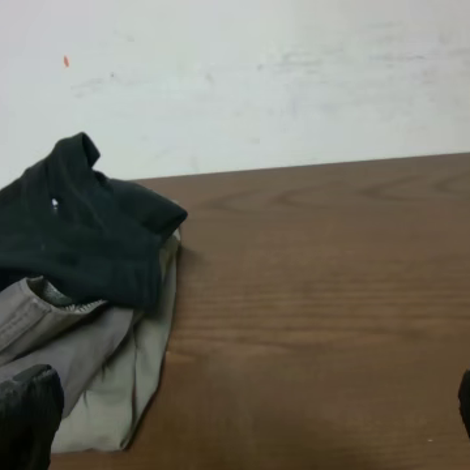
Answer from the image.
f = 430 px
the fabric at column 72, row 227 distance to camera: 11.8 inches
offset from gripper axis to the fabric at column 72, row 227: left: 5.3 inches / down: 2.2 inches
